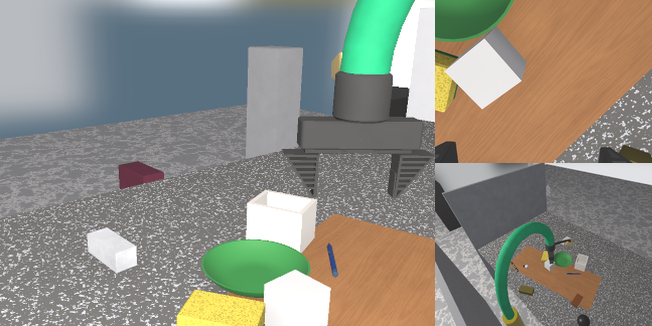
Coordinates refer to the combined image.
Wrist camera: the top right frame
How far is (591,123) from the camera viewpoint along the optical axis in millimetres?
337

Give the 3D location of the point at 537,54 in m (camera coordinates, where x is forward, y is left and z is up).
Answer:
(0.299, 0.007, 0.032)

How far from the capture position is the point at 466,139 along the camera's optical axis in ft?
1.16

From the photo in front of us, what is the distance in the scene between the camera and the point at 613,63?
11.84 inches

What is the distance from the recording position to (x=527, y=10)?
0.28 metres

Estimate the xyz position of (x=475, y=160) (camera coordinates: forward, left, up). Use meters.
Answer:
(0.369, 0.098, -0.114)

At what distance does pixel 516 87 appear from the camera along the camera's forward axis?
318 millimetres

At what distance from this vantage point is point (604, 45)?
0.959 feet

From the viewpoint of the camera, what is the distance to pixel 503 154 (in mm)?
363

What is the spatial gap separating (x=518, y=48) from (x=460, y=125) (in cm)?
13.7

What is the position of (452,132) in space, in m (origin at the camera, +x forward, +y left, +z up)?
(0.350, 0.123, -0.069)

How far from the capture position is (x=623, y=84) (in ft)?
1.02

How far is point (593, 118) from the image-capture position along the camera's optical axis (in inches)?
13.14
